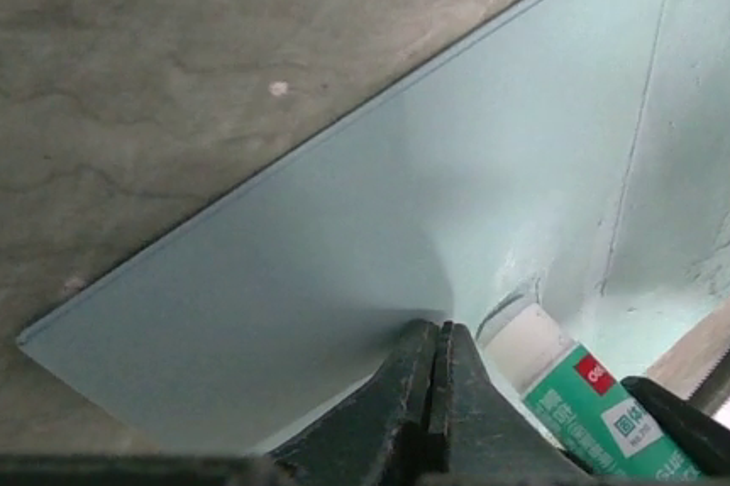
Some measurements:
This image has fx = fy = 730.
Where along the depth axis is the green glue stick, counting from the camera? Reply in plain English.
The depth is 16.0 centimetres.
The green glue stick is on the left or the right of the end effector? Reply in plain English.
right
